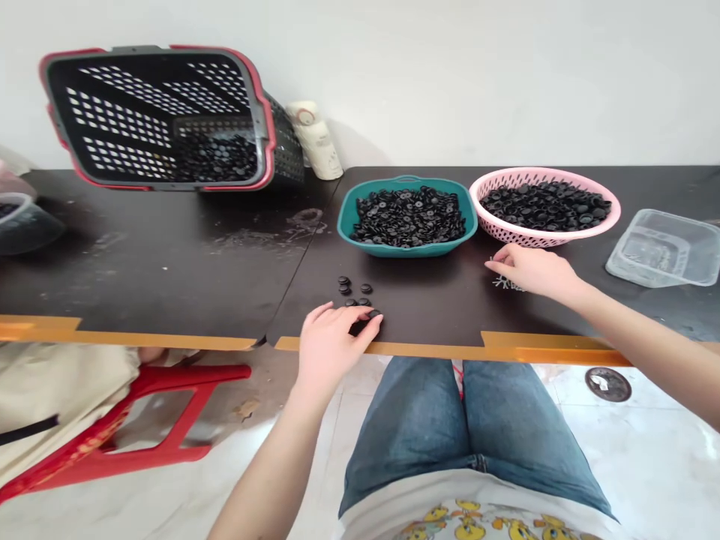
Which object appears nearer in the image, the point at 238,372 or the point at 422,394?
the point at 422,394

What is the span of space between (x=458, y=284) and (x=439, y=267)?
56 mm

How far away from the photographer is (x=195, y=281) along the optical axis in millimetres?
483

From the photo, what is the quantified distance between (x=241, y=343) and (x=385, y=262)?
0.872 ft

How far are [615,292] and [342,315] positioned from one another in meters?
0.421

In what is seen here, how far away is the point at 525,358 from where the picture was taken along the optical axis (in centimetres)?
26.9

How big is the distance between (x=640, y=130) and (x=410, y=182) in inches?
23.31

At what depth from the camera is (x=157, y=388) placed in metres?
0.733

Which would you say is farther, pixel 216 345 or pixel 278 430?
pixel 216 345

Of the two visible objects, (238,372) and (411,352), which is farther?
(238,372)

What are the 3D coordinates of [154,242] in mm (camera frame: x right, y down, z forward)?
(-402, -75, 581)

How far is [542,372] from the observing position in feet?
2.410

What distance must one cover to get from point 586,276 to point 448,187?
0.314 metres

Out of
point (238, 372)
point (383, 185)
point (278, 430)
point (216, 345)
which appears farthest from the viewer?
point (238, 372)

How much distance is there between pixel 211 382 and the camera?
0.944 m

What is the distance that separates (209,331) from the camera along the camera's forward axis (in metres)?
0.405

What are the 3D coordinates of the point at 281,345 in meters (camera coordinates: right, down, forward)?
(-0.103, 0.139, 0.359)

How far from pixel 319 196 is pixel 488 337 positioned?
522mm

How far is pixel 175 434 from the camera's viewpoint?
0.897m

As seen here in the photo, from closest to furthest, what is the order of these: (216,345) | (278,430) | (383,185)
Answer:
(278,430) < (216,345) < (383,185)

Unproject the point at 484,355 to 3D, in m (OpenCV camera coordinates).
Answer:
(0.164, 0.150, 0.285)

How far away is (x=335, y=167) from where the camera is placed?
58.3 centimetres

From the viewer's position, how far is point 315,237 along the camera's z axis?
0.488 m
